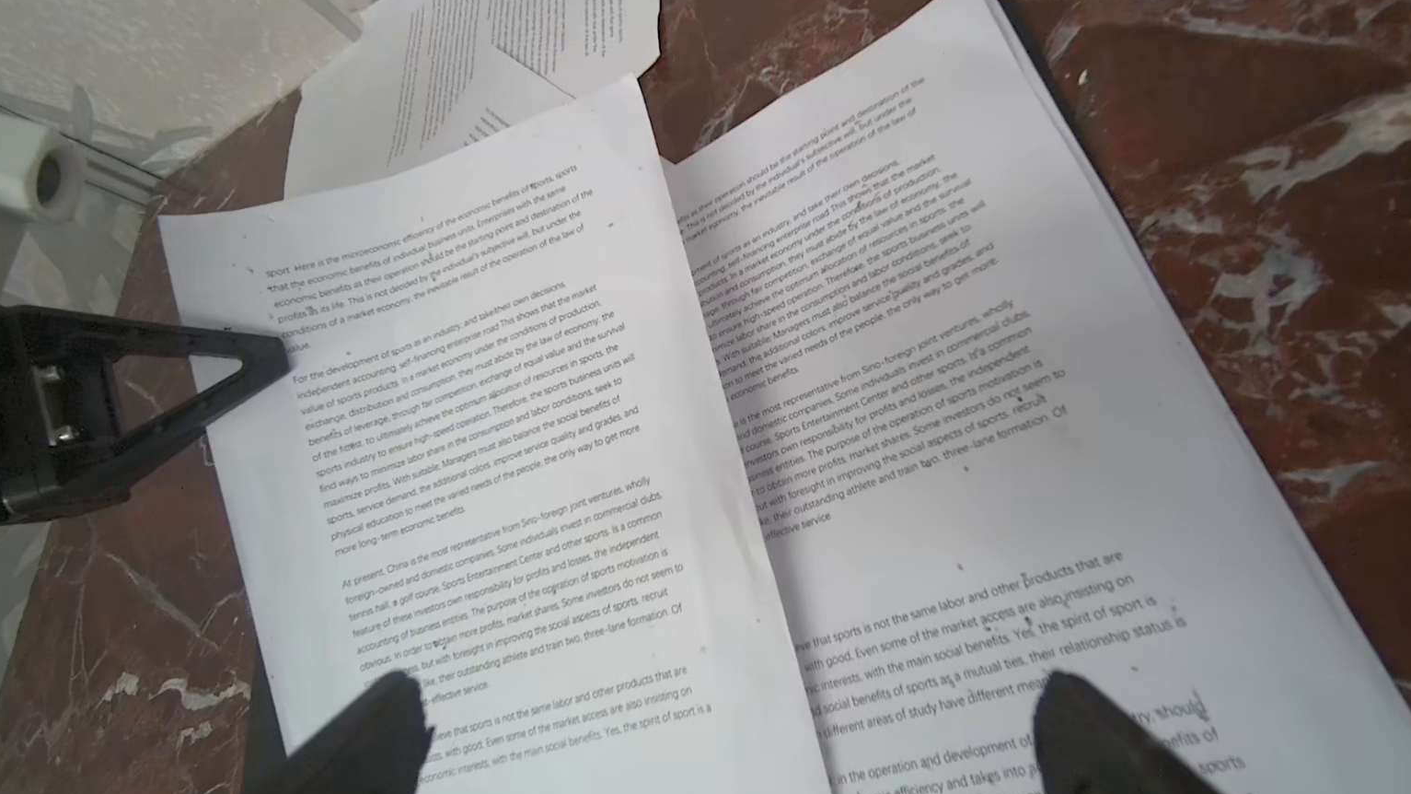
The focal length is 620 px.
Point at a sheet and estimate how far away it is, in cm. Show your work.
Position in the image: (1024, 512)
Edge pixels: (806, 687), (1240, 432)
Span in the image = sqrt((1240 - 806)**2 + (687 - 432)**2) = 503 px
Real span ~ 15.4 cm
Distance = focal length * real span / span in the image = 620 * 15.4 / 503 = 19.0 cm
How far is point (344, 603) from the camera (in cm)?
25.7
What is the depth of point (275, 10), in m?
0.55
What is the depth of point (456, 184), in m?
0.27
